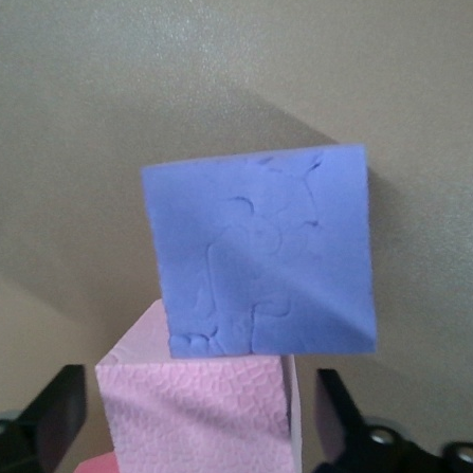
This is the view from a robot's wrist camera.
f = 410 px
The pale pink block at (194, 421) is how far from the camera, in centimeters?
12.9 cm
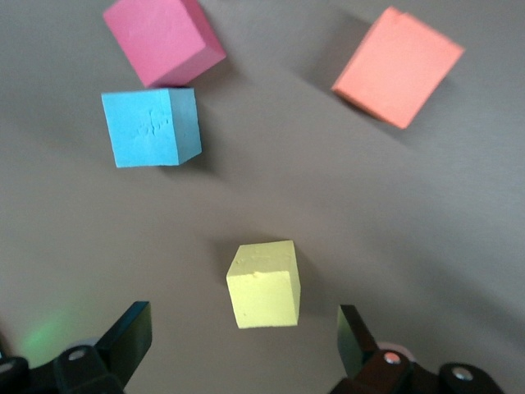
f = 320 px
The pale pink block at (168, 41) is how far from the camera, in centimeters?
23.7 cm
